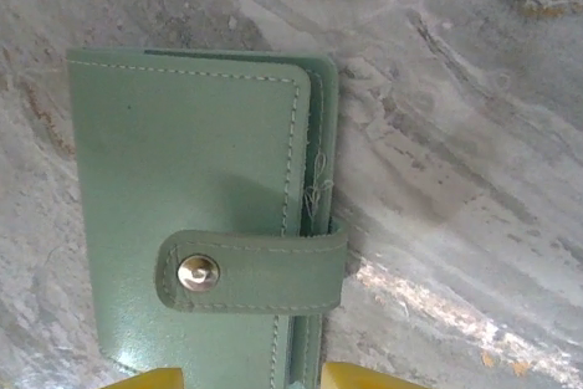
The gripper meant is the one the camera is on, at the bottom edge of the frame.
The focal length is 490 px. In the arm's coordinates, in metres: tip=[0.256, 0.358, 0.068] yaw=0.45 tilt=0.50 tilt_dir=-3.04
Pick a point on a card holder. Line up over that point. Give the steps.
Card holder: at (198, 266)
Going straight down, the gripper lands at: (307, 318)
Gap right in the image: about -0.023 m
Gap up in the image: about 0.014 m
Image right, in the arm's axes = (cos(yaw), sin(yaw)) = (cos(0.45), sin(0.45)) = (0.900, 0.435)
Image up, in the arm's axes = (-sin(yaw), cos(yaw)) = (-0.435, 0.900)
Move = gap right * image right + gap up * image up = -0.023 * (0.900, 0.435) + 0.014 * (-0.435, 0.900) = (-0.027, 0.003) m
Goal = tip + move = (0.256, 0.358) + (-0.027, 0.003) = (0.229, 0.361) m
Distance to move = sqrt((-0.027)^2 + 0.003^2) = 0.027 m
Lined up before moving (within 0.02 m)? 0.027 >= 0.02, so no
